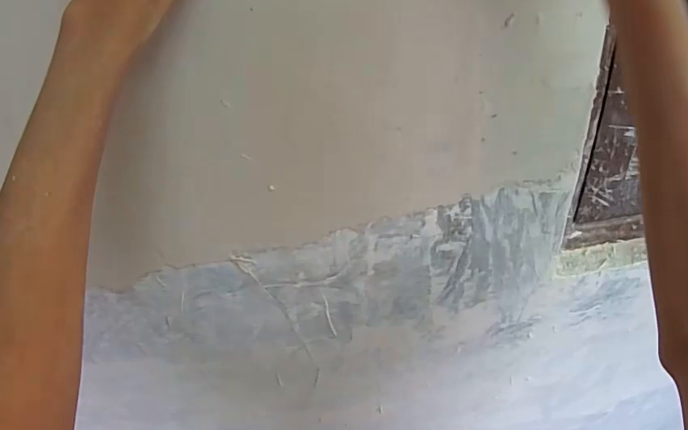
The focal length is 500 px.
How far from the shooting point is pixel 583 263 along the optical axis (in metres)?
0.47

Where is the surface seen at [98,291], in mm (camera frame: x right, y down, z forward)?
(-227, 71, 414)

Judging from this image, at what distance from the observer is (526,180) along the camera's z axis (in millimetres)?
388

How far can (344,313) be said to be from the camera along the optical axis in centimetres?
46.1

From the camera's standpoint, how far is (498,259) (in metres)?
0.44

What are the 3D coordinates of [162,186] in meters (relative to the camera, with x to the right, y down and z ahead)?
(-0.135, -0.021, 0.351)

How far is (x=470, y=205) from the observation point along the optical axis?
397 millimetres

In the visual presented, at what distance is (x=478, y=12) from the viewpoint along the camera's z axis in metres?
0.30

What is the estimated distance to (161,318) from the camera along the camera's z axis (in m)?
0.45

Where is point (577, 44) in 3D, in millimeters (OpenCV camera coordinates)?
(169, -124, 316)

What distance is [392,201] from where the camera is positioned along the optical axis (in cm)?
38.6

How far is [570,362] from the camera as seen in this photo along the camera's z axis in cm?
58.6
